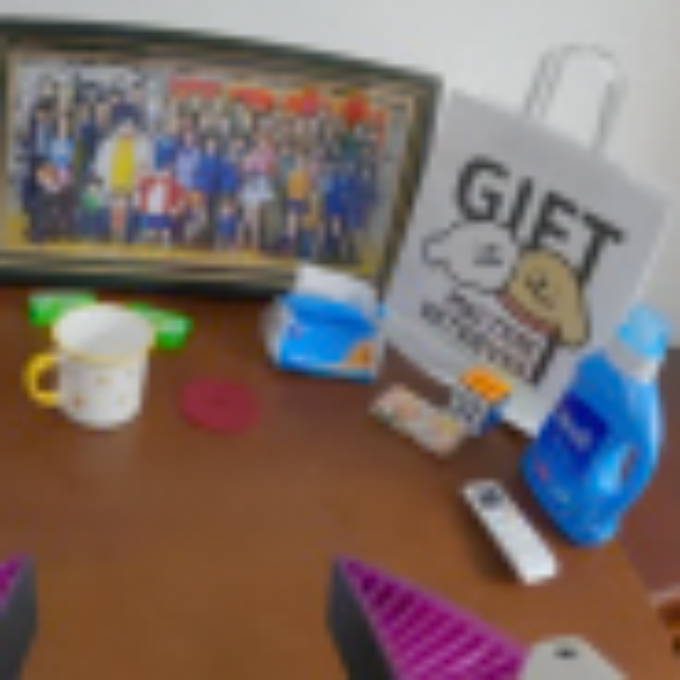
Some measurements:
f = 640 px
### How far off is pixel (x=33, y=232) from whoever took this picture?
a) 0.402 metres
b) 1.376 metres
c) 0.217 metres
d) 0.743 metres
d

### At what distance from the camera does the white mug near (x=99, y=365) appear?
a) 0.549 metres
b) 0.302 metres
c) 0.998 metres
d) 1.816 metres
a

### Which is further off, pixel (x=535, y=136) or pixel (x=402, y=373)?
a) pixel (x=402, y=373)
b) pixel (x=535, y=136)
a

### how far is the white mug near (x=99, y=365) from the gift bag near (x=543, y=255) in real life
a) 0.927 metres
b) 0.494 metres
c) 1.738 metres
b

